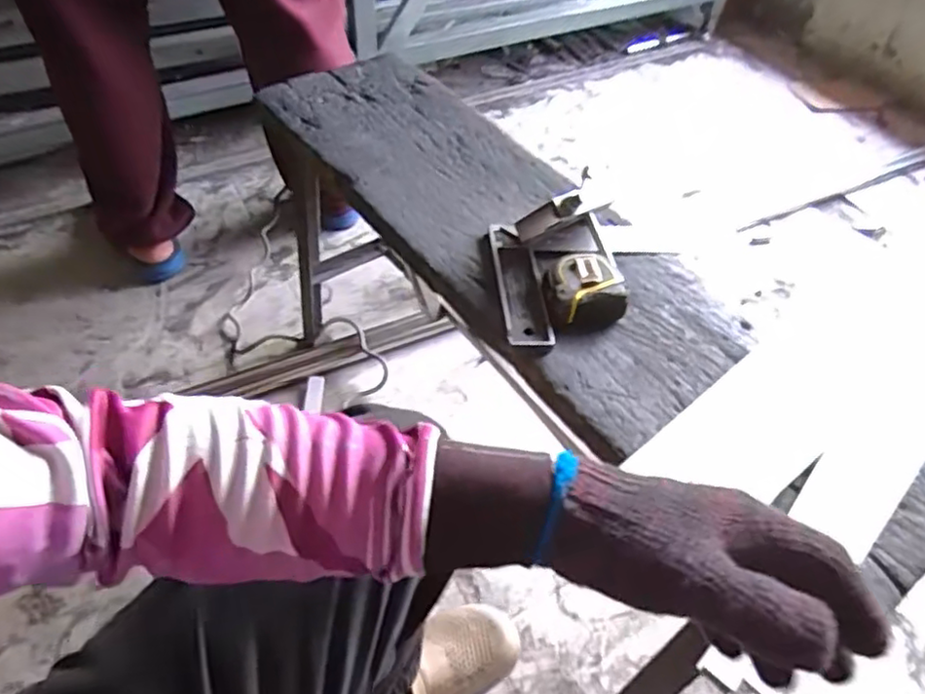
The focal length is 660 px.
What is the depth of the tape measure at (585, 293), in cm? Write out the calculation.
Endpoints: (543, 292), (627, 292)
True span ≈ 8.7 cm
Span in the image = 627 − 543 = 84 px
Distance = focal length × true span / span in the image = 660 × 8.7 / 84 = 68.4 cm
